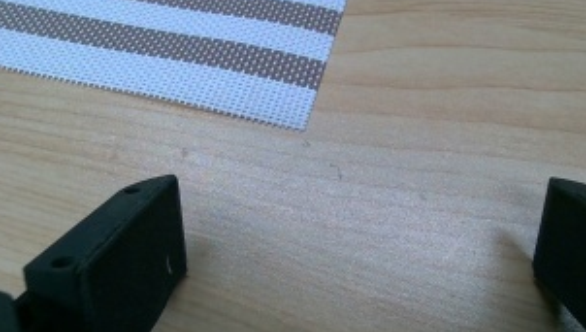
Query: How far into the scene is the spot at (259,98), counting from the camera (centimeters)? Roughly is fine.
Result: Close to 13 centimeters.
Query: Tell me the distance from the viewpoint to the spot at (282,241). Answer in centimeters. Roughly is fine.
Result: I'd say 10 centimeters.
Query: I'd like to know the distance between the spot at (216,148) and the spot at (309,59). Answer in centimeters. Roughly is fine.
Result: Around 4 centimeters.
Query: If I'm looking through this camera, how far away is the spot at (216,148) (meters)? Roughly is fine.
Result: I'd estimate 0.12 meters.
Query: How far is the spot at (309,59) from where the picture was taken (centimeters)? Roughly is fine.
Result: Looks like 13 centimeters.
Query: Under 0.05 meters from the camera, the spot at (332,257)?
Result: No.
